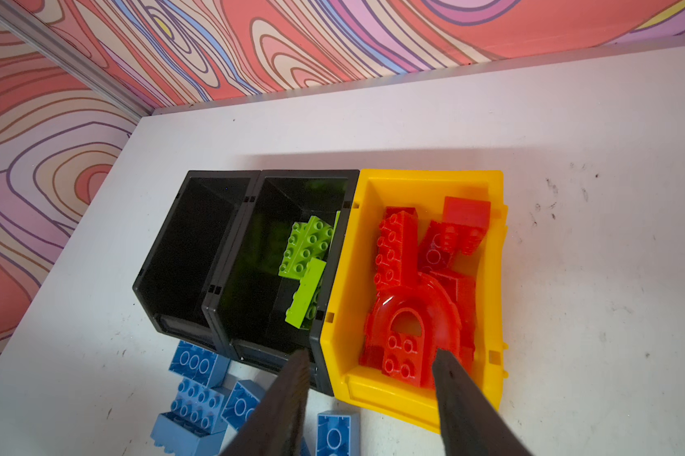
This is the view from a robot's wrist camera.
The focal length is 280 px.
Tapping the blue brick located at <198, 364> on its left side as the camera sees it: will that move the blue brick located at <198, 364> away from the green lego located at <302, 298>?

no

Which side of the blue brick located at <198, 364> do I nudge, left or right, so it ends up farther from the middle of the image?

right

